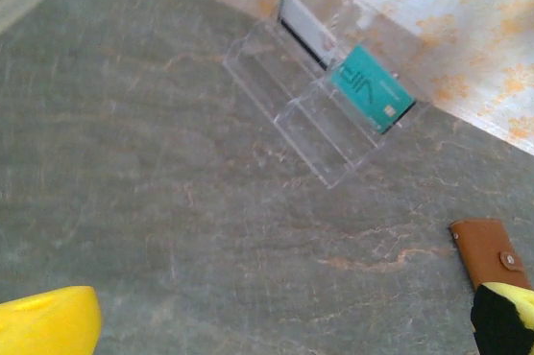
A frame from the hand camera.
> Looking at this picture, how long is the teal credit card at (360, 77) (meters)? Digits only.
0.086
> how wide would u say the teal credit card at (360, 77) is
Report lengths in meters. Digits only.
0.048
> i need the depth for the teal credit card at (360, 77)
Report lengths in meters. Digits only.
0.408
